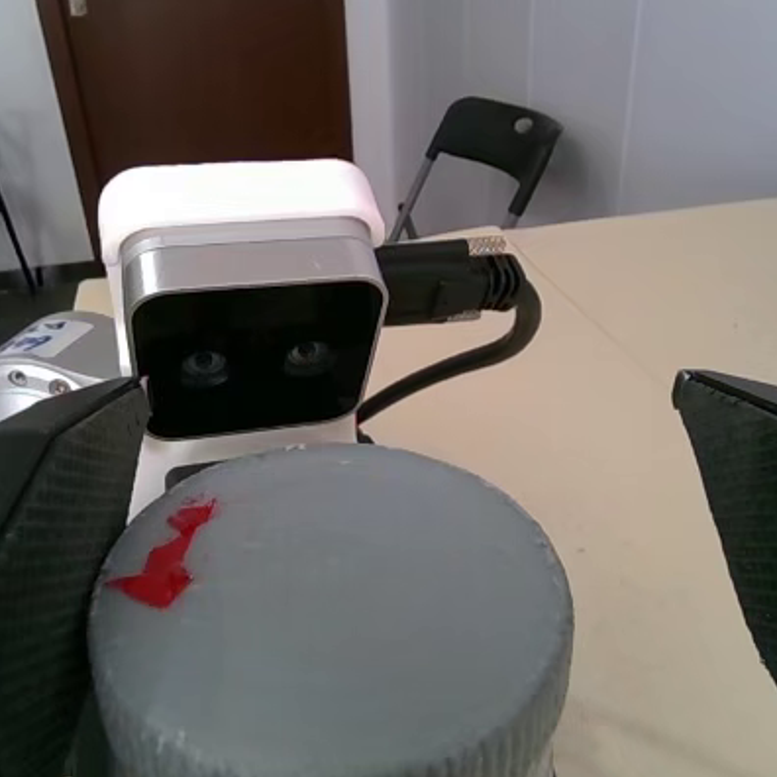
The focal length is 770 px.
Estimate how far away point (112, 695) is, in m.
0.068
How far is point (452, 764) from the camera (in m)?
0.060
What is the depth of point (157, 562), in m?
0.077
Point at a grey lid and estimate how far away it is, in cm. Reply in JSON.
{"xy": [358, 658], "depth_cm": 6.9}
